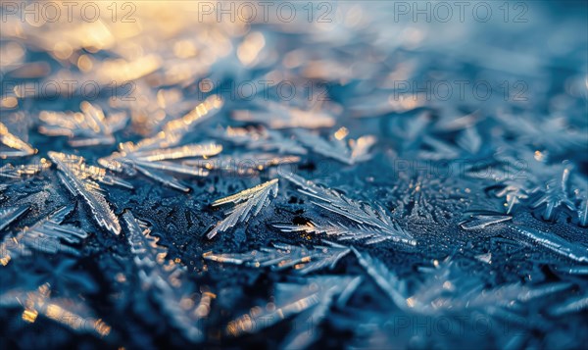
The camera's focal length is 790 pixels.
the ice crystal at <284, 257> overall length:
1.5 cm
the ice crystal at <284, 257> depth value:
8.1 cm
